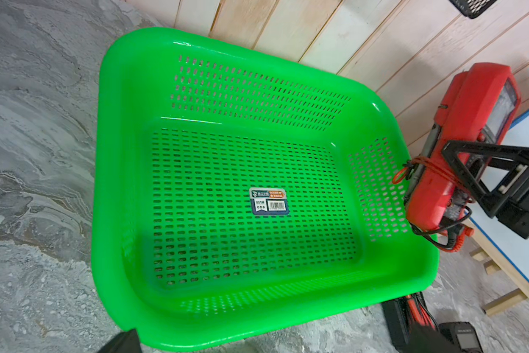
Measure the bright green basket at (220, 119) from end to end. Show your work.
Real span ≈ 26.5 cm
Endpoints: (206, 38), (282, 327)
Apparent span = √((282 − 206)² + (327 − 38)²) = 299 px
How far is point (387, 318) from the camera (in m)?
0.39
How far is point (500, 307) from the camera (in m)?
0.48
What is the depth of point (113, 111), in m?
0.23
